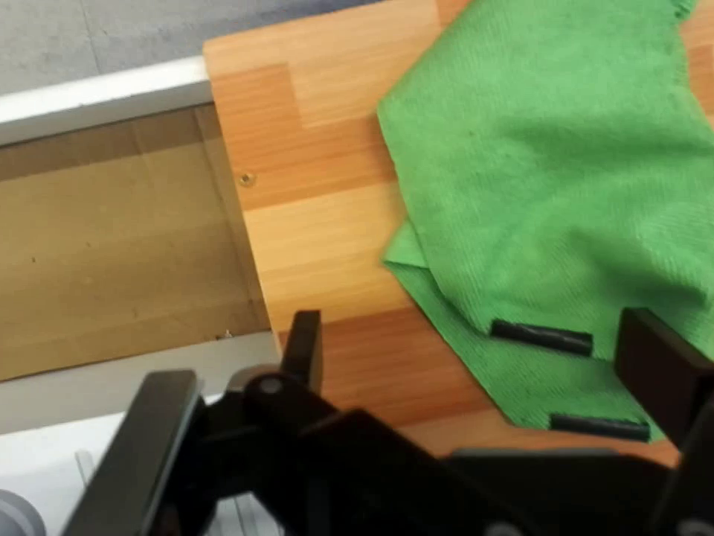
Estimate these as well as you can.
### Give me the depth of the green towel at (567, 208). Use a full sentence.
The range from the camera to the green towel at (567, 208) is 24.1 centimetres.

### Distance, the green towel at (567, 208) to point (67, 109)? Use a full sentence.
Measured in 3D, the distance from the green towel at (567, 208) to point (67, 109) is 24.1 centimetres.

### Is point (166, 54) nearer the camera than point (698, 130) is?
no

### How much distance separates the camera from point (90, 447)? Use a full sentence.
The camera sees point (90, 447) at a depth of 28.5 centimetres.

